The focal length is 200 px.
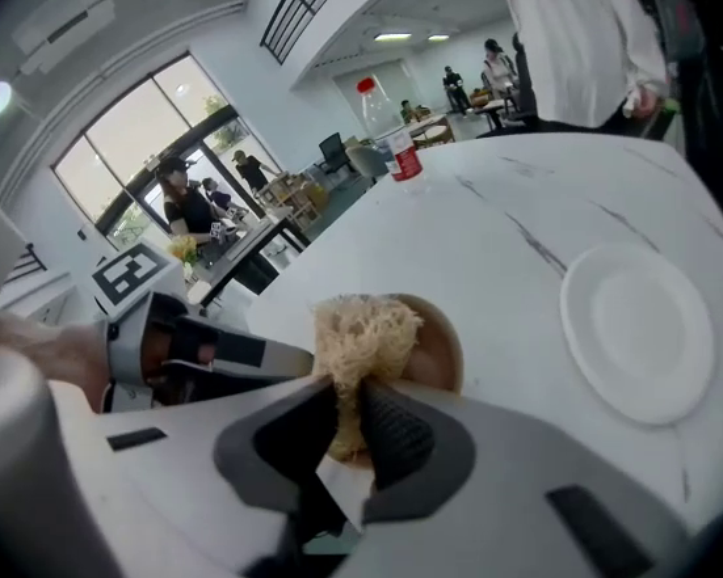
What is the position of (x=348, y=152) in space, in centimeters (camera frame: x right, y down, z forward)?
(-8.7, -97.4, 122.9)

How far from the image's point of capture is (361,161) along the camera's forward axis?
49.36 inches

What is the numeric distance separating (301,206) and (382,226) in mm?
3018

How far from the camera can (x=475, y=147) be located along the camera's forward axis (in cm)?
38.4

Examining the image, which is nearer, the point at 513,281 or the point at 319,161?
the point at 513,281

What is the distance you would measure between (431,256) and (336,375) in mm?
192

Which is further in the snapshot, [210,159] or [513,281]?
[210,159]

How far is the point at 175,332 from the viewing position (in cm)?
10.1

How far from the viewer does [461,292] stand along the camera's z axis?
188 mm

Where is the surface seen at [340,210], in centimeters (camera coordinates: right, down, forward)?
(-31.3, -118.8, 283.5)

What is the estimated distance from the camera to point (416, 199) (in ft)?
1.141

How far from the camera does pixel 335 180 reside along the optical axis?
3646 mm

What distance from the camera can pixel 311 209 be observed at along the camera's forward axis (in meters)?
3.035

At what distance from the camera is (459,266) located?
0.208 meters

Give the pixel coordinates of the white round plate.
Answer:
(639, 329)

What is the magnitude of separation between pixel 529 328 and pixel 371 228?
0.947 ft

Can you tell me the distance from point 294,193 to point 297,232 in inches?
85.31

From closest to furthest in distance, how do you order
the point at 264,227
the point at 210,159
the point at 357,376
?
the point at 357,376 → the point at 264,227 → the point at 210,159
